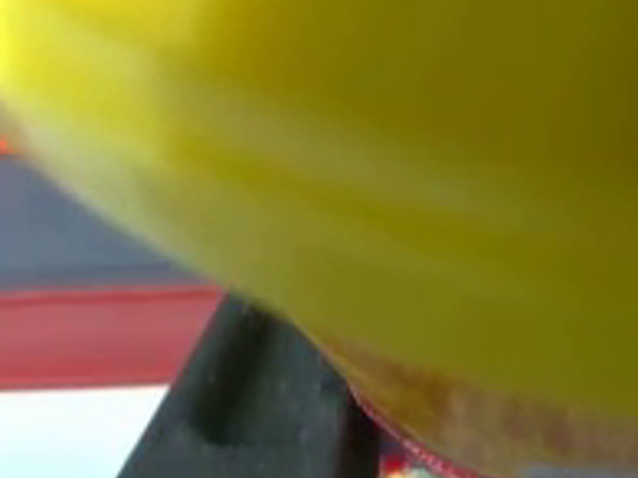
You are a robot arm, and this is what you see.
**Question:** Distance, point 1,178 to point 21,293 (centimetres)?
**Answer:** approx. 6.5 cm

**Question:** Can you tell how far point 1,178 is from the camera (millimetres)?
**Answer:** approx. 456 mm

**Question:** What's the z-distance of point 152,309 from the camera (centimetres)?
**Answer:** approx. 39.8 cm

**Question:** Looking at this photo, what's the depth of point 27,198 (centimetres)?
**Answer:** approx. 44.2 cm

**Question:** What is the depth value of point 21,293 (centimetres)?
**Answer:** approx. 41.1 cm

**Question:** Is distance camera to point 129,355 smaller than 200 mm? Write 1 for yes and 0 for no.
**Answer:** 0

